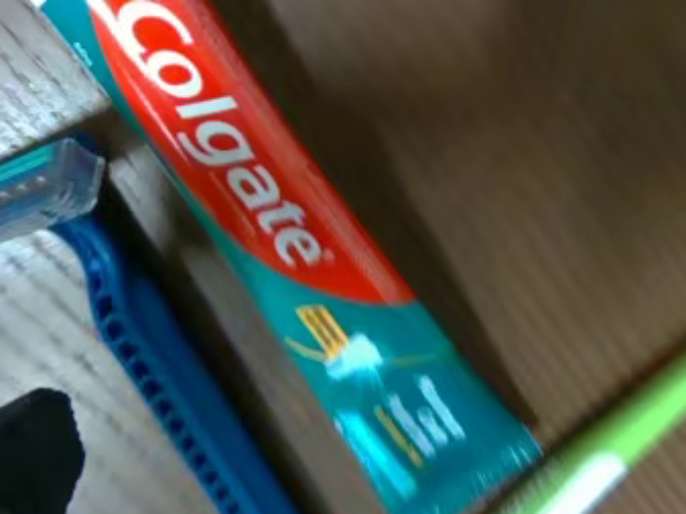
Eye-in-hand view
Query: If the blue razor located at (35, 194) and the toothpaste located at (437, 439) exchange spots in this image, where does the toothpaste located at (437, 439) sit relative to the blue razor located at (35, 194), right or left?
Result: left
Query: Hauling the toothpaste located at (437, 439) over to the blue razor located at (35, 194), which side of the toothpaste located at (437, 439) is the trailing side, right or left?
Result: right
